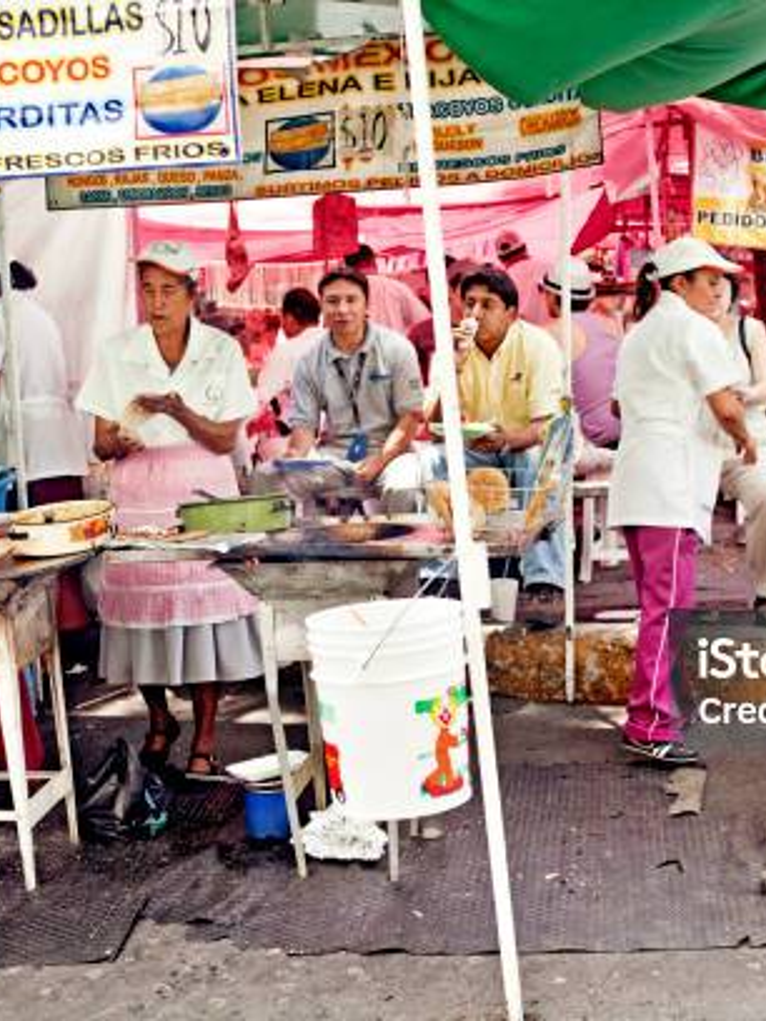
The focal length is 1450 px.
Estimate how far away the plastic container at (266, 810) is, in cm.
469.3
